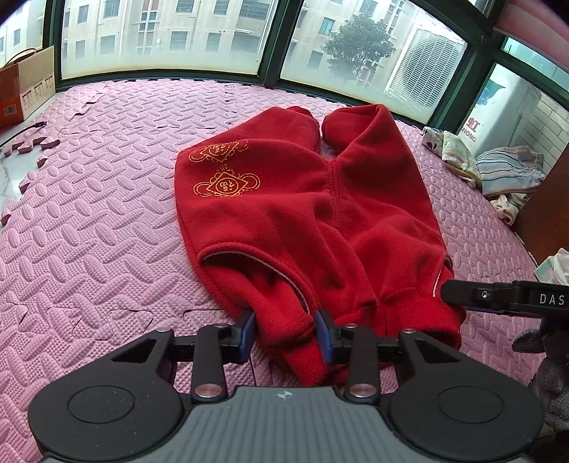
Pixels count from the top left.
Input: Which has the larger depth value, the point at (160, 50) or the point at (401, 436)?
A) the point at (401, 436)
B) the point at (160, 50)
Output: B
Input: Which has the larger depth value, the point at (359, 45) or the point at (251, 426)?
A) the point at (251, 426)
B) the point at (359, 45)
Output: B
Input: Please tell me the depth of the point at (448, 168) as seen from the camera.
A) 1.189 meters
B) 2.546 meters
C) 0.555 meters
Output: C
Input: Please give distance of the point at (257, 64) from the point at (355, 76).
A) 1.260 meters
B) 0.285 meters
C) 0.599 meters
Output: B
